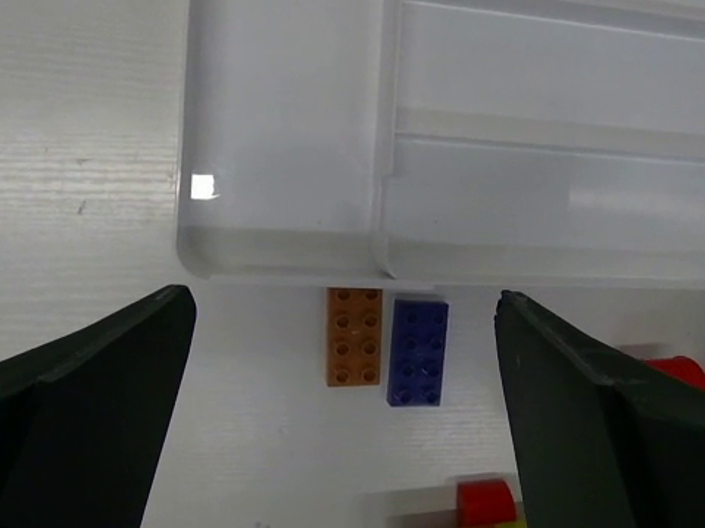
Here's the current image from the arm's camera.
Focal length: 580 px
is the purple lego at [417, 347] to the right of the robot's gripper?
Yes
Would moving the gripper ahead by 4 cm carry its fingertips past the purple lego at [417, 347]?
No
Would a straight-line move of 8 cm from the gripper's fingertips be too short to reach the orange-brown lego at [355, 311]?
Yes
